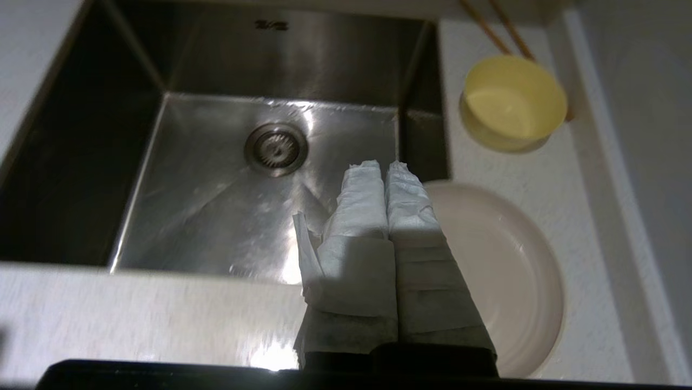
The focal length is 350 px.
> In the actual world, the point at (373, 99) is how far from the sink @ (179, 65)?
approximately 35.9 cm
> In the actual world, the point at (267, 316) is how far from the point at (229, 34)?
approximately 45.6 cm
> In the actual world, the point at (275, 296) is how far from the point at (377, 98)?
approximately 45.0 cm
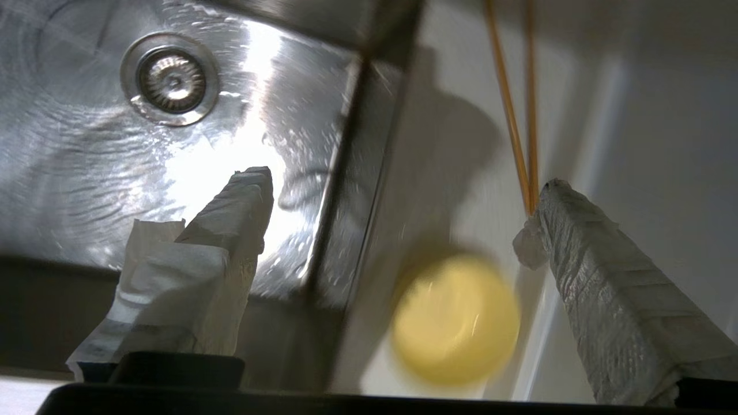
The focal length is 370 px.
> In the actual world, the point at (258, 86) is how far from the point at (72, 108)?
approximately 22.6 cm
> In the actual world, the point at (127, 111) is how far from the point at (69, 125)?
approximately 6.8 cm
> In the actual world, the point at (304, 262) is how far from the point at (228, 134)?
approximately 20.2 cm
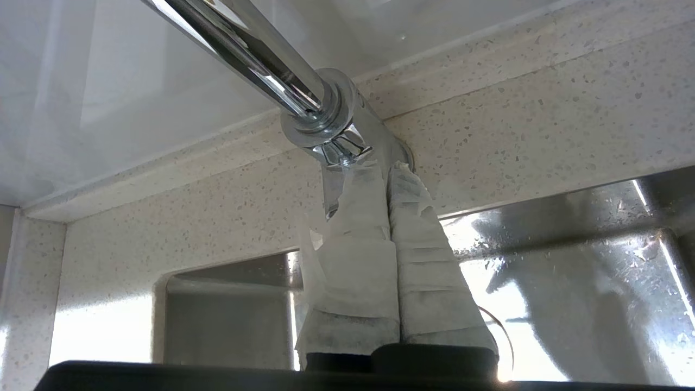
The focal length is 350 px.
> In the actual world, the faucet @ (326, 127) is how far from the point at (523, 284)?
approximately 33.9 cm
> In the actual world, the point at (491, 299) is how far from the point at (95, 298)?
approximately 46.9 cm
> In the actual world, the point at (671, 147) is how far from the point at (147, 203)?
approximately 48.1 cm
